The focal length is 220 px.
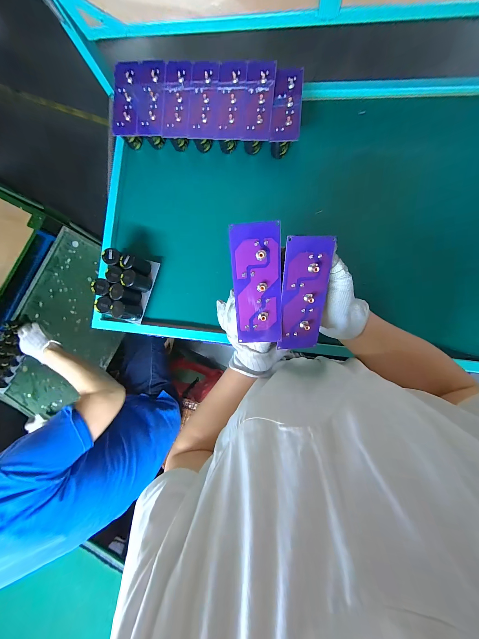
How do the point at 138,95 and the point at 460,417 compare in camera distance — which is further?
the point at 138,95

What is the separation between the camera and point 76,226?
3.617 feet

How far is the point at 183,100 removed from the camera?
0.44m

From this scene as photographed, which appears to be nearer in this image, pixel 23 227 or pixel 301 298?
pixel 301 298

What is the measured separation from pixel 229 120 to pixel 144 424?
0.84m

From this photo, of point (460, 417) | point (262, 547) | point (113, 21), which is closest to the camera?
point (262, 547)

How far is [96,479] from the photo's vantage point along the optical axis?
1.810 feet

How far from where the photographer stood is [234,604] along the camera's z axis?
14.5 centimetres

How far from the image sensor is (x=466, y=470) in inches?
6.26

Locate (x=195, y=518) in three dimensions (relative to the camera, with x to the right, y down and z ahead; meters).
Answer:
(-0.037, 0.169, 0.190)

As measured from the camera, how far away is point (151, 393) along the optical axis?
0.82 meters

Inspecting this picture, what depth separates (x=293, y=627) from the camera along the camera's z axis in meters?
0.13

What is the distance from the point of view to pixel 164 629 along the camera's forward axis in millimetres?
145

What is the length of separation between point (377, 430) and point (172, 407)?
2.569 feet

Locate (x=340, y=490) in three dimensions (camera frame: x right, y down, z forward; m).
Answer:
(0.076, 0.128, 0.168)

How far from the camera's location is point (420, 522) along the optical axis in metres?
0.14

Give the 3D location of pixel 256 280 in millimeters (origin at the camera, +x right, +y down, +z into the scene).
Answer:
(20, -44, 253)

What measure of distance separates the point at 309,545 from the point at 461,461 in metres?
0.12

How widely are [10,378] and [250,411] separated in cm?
135.9

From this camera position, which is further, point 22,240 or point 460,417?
point 22,240

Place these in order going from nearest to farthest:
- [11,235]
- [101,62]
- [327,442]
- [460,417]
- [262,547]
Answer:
[262,547]
[327,442]
[460,417]
[101,62]
[11,235]

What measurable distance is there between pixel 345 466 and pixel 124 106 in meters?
0.70

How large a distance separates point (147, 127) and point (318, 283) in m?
0.50
